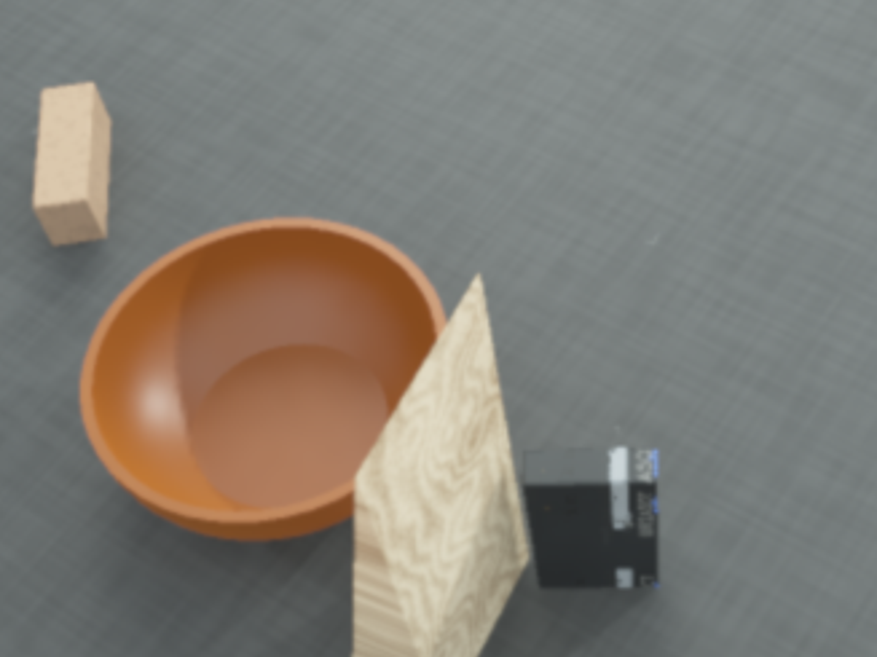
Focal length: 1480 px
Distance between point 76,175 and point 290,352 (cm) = 13.8
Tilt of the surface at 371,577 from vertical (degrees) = 0
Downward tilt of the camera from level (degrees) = 52
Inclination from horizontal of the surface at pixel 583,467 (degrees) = 1
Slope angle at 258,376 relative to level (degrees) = 0
